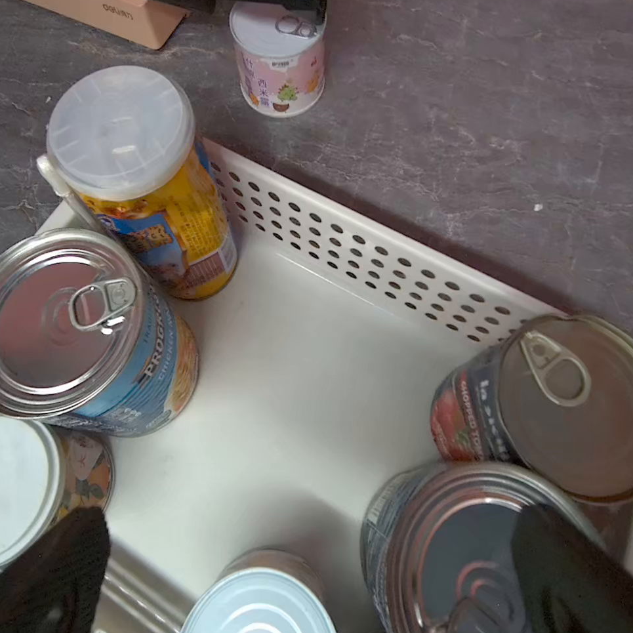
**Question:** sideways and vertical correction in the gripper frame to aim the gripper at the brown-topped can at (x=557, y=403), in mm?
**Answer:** The gripper should go 108 millimetres to the right and 39 millimetres down.

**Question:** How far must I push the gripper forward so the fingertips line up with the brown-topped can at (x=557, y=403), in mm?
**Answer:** Something like 85 millimetres.

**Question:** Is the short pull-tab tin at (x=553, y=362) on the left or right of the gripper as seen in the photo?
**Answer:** My answer: right.

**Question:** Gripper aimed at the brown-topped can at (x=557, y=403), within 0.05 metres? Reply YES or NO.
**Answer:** NO

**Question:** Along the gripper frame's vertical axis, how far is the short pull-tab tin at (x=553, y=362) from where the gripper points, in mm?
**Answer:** It's 28 millimetres down.

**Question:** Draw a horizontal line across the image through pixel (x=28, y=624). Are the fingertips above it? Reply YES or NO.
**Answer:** YES.

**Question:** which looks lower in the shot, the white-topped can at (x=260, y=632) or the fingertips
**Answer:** The white-topped can at (x=260, y=632) is lower in the shot.

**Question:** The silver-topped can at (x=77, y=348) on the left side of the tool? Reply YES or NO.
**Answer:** YES

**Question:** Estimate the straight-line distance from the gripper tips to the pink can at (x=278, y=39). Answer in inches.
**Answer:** approx 12.9 inches

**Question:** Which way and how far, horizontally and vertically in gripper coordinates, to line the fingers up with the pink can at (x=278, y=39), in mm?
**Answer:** In the gripper's own frame, pointing the fingers straight at the pink can at (x=278, y=39) calls for a shift of 22 millimetres to the left and 92 millimetres up.

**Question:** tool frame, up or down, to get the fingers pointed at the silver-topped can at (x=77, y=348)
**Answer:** It's down.

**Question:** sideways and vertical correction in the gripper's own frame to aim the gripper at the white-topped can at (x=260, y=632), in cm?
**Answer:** To line the gripper up with the white-topped can at (x=260, y=632) in its own frame, it should move 2.0 centimetres to the left and 13.1 centimetres down.

